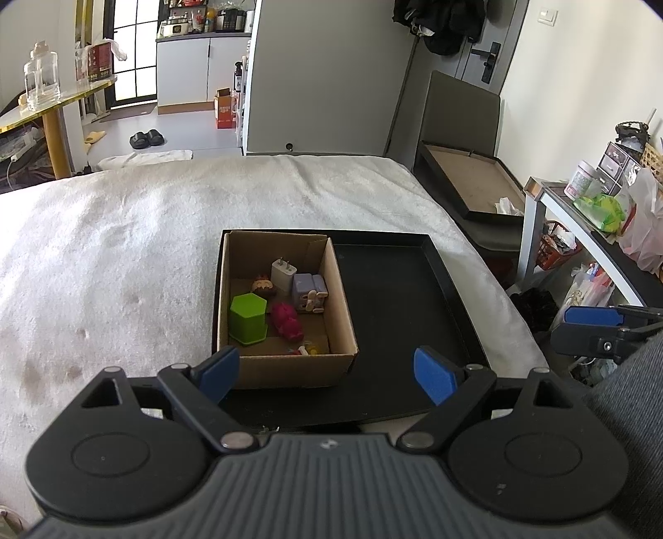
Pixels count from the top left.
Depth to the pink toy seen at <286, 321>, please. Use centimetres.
39.6
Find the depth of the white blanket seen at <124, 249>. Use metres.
0.484
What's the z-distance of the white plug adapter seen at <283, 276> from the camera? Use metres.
0.435
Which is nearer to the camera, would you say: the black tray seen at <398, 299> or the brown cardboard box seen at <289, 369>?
brown cardboard box
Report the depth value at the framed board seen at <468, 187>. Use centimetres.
86.6
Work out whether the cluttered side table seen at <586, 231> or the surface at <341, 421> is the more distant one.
cluttered side table seen at <586, 231>
